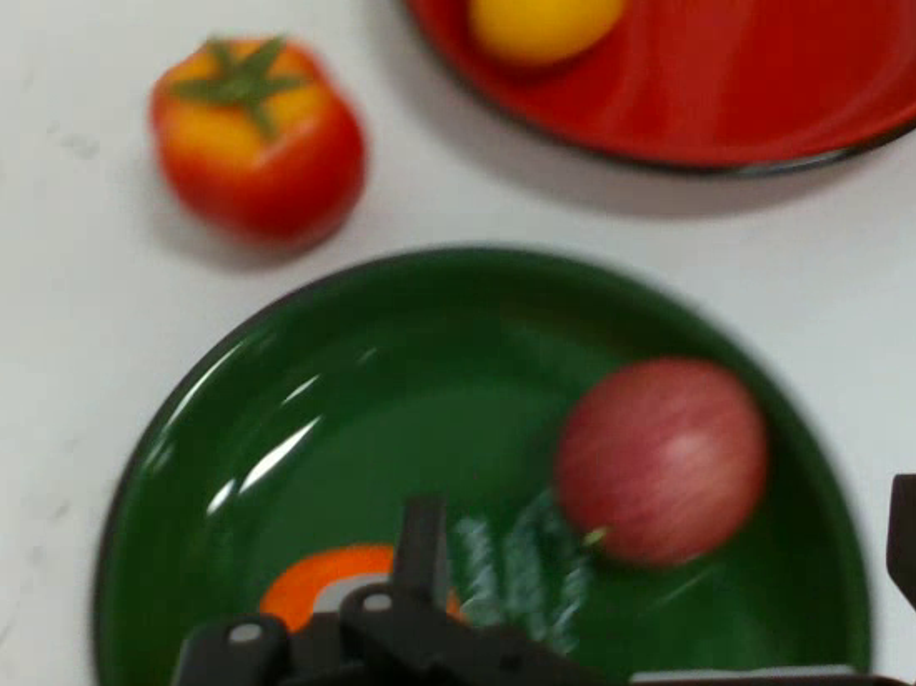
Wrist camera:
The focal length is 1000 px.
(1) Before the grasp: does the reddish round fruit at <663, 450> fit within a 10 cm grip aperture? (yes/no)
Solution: yes
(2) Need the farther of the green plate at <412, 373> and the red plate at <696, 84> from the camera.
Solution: the red plate
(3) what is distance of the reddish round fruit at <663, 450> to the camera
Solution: 28.1 cm
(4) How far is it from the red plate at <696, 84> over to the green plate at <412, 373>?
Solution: 16.4 cm
